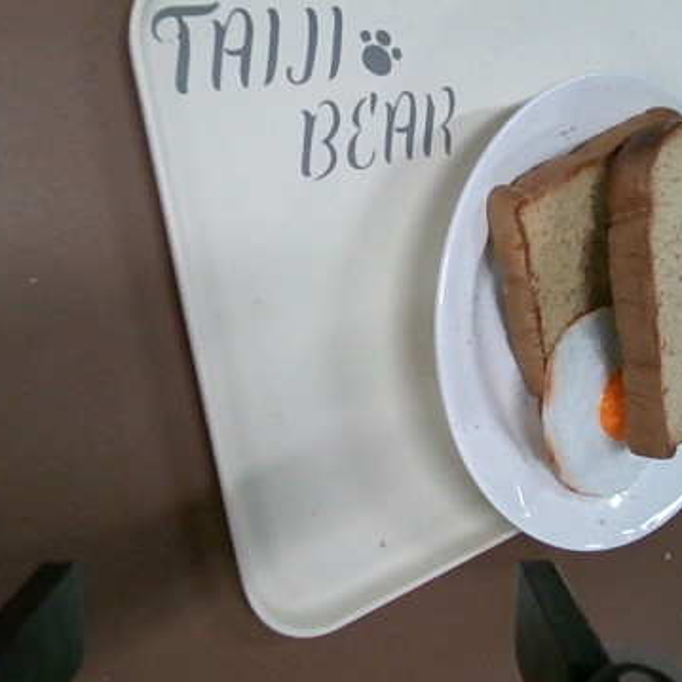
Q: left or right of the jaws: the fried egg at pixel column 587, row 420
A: right
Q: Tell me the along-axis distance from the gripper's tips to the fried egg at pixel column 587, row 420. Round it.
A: about 7 in
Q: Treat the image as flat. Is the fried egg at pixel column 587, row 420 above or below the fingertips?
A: above
